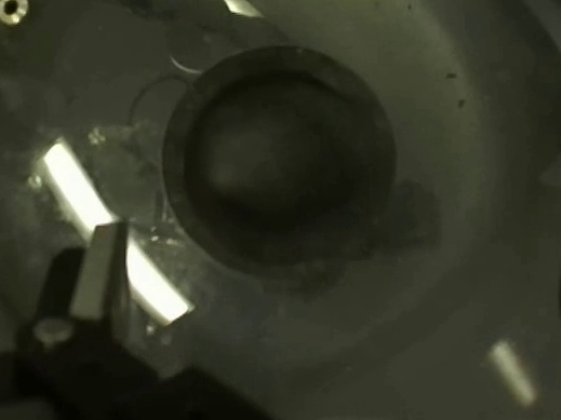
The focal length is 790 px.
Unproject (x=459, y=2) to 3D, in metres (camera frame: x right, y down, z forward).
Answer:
(0.066, -0.077, 0.299)

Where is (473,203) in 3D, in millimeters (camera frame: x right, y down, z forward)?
(73, -3, 314)

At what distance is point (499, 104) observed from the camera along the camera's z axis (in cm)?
30.4

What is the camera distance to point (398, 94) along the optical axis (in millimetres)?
314

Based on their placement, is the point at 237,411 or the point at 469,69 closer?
the point at 237,411

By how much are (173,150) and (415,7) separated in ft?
0.352

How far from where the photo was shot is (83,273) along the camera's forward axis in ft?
0.439

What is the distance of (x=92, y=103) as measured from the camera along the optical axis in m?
0.299

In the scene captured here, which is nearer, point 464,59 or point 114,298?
point 114,298

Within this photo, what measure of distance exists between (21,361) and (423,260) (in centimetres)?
22.5

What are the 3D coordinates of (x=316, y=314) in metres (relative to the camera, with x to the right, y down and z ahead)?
(0.013, 0.041, 0.317)

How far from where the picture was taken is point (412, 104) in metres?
0.314

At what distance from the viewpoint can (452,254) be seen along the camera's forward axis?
315mm

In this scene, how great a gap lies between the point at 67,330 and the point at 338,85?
217 mm

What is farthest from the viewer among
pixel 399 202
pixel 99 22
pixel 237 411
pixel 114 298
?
pixel 399 202

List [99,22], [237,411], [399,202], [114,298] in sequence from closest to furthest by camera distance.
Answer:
[237,411]
[114,298]
[99,22]
[399,202]

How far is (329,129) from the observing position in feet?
1.034

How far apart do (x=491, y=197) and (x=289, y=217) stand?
0.076m

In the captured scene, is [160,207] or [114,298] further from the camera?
[160,207]

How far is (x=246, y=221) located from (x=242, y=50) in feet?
0.223

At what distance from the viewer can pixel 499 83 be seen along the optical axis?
302mm

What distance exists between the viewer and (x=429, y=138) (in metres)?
0.315

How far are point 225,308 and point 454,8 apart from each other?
0.472 feet
